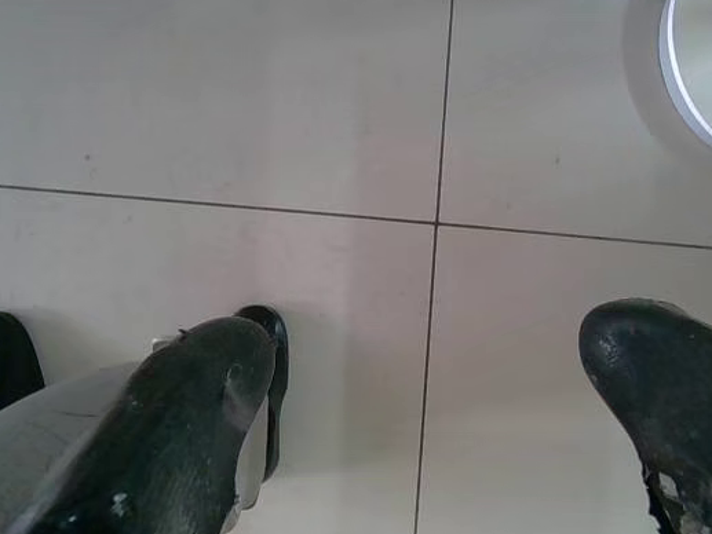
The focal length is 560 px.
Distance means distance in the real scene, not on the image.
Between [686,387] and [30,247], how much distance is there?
670mm

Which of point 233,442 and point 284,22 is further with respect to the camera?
point 284,22

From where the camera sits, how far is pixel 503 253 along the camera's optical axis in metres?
0.652

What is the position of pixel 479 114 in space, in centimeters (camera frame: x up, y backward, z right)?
(17.6, -63.6, 14.4)

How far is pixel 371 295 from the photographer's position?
63.4 centimetres

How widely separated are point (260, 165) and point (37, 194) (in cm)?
24.0

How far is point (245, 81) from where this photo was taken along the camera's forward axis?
622 mm

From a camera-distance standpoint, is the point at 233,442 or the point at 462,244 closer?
the point at 233,442

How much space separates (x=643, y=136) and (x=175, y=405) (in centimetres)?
70.5

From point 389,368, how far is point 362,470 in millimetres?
124

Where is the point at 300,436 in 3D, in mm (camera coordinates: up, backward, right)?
(-197, -641, -63)

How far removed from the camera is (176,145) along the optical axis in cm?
62.0

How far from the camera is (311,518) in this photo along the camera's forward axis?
0.639 meters

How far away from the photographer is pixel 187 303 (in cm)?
62.2

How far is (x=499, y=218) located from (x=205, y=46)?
1.245 feet

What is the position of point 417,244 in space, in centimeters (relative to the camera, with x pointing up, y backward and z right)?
(2.7, -63.7, 7.3)

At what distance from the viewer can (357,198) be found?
62.6cm

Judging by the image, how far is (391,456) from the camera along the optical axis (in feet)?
2.119

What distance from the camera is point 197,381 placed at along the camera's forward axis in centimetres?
7.4

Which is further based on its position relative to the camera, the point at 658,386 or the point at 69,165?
the point at 69,165

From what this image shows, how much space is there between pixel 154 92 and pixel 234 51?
9.8 cm
